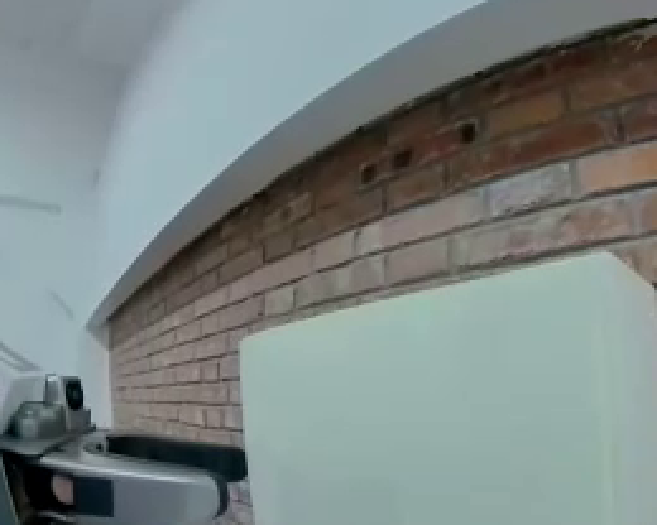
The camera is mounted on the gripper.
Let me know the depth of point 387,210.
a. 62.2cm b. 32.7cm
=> a.
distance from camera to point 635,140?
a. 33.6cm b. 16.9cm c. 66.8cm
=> a.
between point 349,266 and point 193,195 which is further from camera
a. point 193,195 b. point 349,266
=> a.
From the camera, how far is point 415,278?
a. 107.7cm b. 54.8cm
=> b.
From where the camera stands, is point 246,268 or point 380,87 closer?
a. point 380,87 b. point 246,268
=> a.
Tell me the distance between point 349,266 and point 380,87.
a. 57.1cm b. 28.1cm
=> b.
